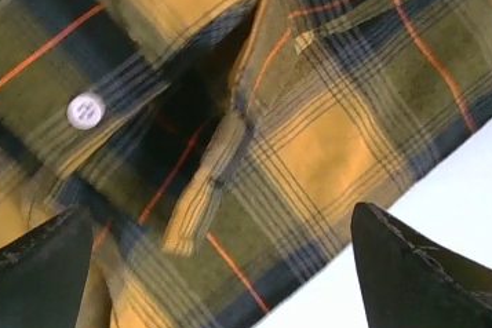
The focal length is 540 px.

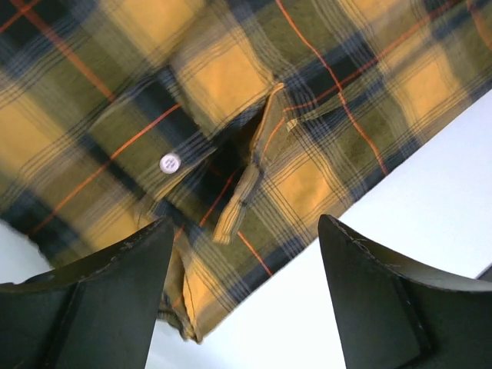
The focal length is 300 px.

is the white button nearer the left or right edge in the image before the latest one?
left
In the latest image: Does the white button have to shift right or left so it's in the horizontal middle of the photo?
right
